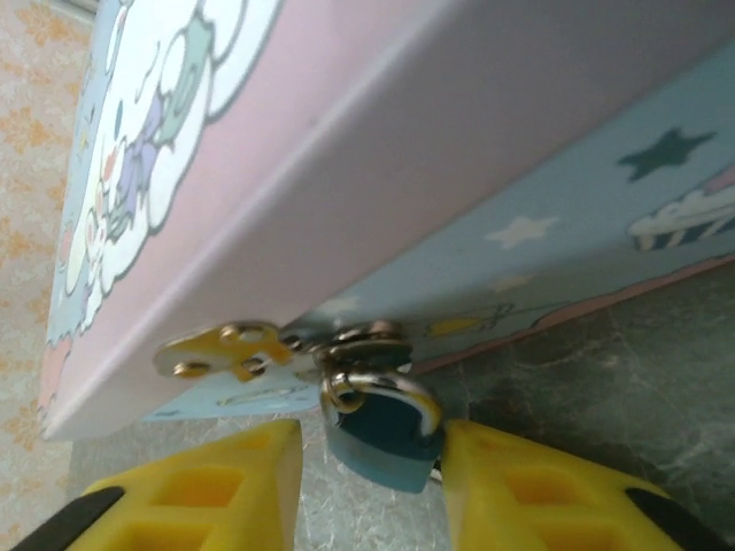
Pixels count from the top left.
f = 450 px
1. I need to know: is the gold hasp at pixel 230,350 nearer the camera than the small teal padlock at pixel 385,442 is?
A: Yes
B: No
A
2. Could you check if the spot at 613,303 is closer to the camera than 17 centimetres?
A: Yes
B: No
A
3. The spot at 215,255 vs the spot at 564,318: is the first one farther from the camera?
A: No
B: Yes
A
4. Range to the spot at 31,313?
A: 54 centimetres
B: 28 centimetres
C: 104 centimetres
A
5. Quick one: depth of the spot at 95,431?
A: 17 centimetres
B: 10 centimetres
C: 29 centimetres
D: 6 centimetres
B
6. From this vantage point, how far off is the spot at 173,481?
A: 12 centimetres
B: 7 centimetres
B
